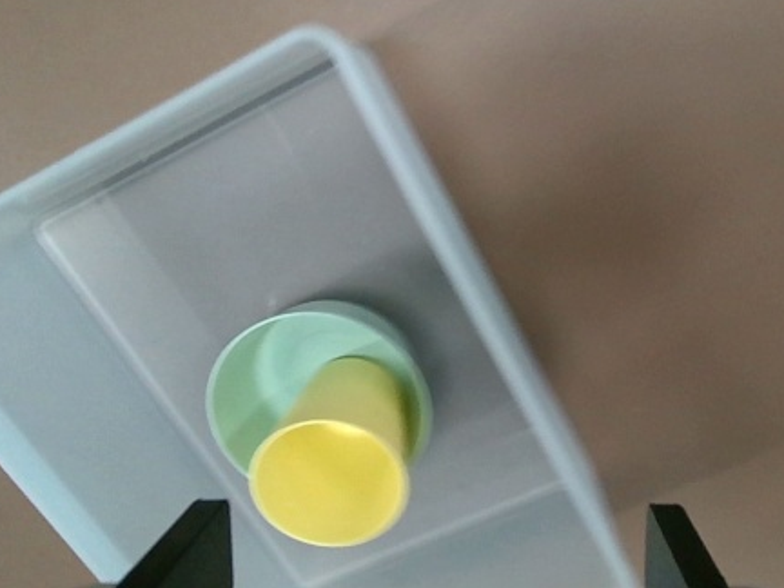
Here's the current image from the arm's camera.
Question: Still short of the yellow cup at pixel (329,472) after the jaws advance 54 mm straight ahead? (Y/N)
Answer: Y.

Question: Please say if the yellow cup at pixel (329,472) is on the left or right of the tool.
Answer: left

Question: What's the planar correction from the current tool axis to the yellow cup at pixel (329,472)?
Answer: Left by 57 mm / down by 46 mm.

